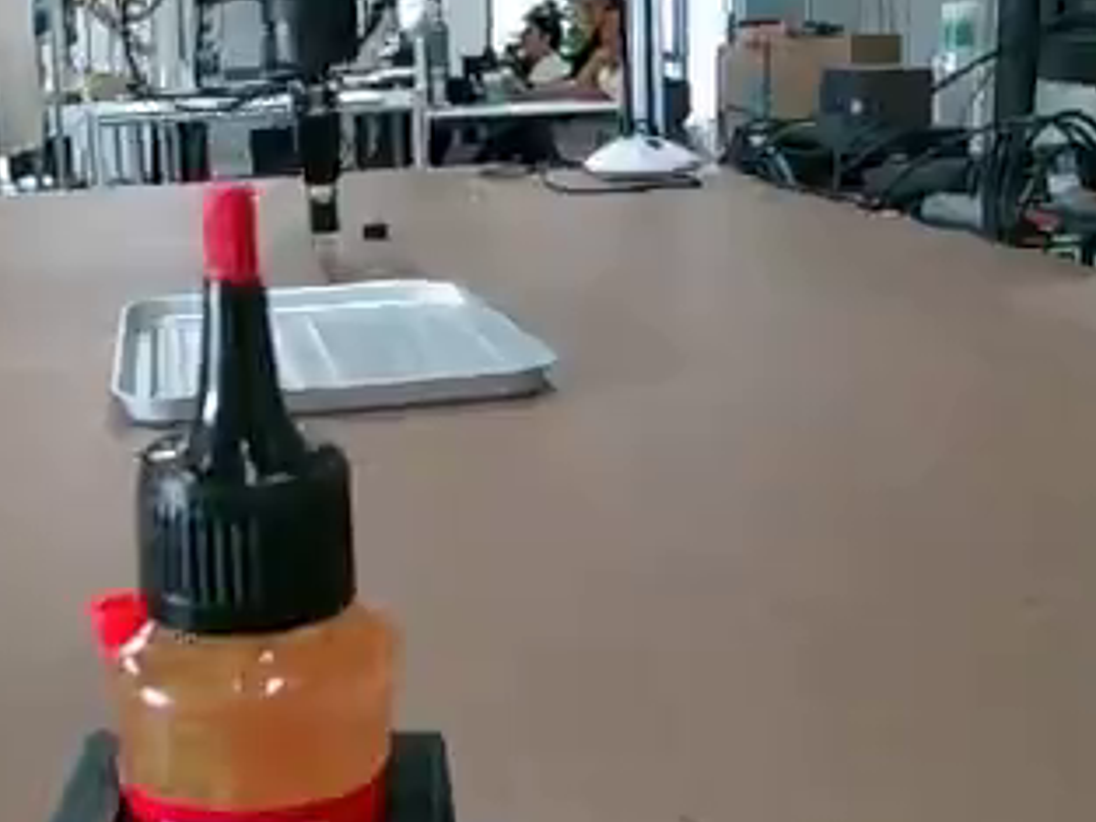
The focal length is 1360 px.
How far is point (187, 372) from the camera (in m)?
0.651
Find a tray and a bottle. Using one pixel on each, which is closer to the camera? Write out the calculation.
Tray: at (400, 341), depth ≈ 70.1 cm
Bottle: at (253, 666), depth ≈ 12.6 cm
Depths: 12.6 < 70.1
Closer to the camera: bottle
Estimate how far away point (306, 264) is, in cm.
101.8
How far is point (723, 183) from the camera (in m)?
1.488
